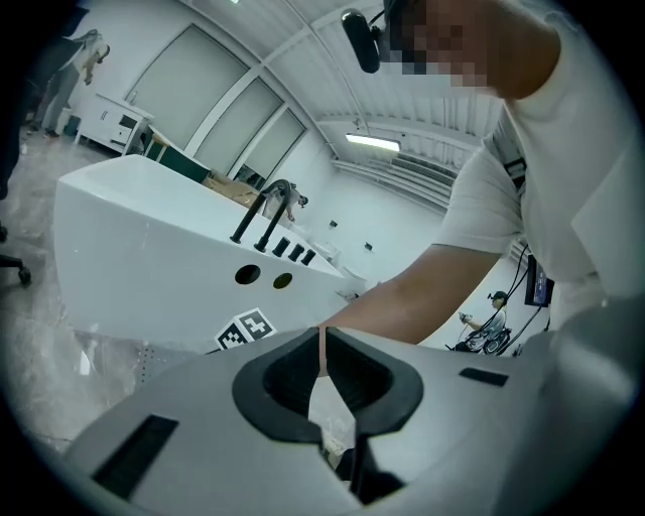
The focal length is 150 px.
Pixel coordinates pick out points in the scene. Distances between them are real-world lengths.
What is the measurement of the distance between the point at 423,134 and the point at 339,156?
276.7 cm

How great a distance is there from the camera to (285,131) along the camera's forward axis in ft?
9.438

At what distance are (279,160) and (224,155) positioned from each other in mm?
1281

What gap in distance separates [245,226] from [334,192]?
4.066 meters

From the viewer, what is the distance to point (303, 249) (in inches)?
28.95

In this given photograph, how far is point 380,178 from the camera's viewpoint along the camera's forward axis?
3127 mm

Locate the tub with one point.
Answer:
(151, 252)

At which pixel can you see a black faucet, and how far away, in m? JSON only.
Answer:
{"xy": [248, 219], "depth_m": 0.480}

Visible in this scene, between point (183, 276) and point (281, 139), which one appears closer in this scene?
point (183, 276)

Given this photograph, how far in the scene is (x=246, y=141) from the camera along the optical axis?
2.508 metres

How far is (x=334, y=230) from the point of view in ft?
12.637

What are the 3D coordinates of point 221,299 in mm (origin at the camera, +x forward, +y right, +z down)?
(557, -415, 181)

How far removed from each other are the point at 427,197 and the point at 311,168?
2877 millimetres

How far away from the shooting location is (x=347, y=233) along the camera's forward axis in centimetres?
363.4

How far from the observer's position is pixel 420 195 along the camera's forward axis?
8.457 ft

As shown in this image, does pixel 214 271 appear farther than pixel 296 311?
No

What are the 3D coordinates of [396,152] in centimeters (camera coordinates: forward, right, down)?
(248.7, 149.3, -205.6)

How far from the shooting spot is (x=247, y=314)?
0.859 ft

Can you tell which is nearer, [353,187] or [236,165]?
[236,165]
